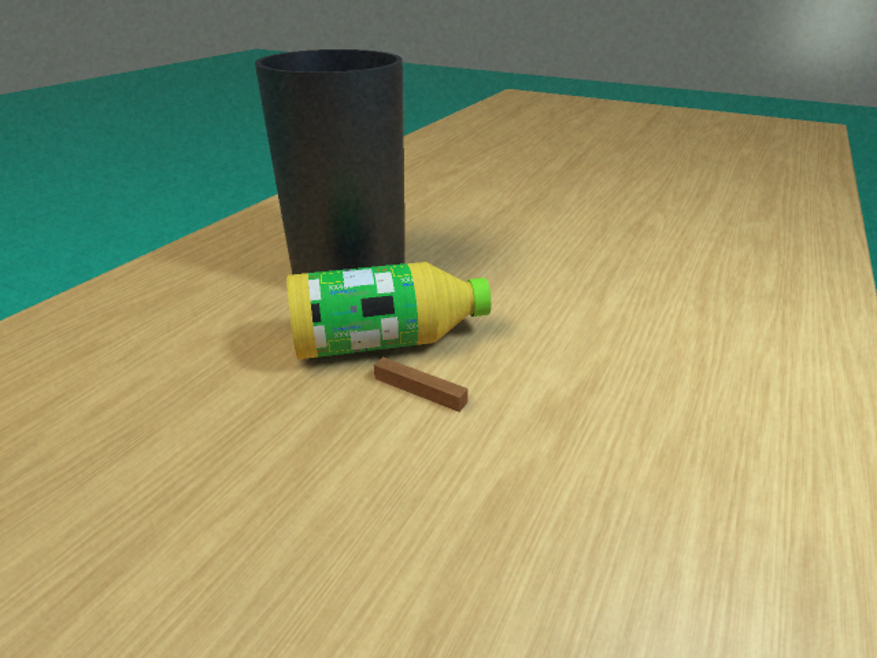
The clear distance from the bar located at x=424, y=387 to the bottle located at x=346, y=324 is 1.1 cm.
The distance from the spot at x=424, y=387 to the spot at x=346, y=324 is 7.2 cm.
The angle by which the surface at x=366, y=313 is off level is 64 deg.
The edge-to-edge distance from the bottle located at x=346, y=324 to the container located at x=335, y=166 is 4.0 cm.
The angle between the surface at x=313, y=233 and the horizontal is 89 deg.
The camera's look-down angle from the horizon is 33 deg.
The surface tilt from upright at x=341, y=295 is 54 deg.
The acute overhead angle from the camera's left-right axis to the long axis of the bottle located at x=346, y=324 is 12 deg.
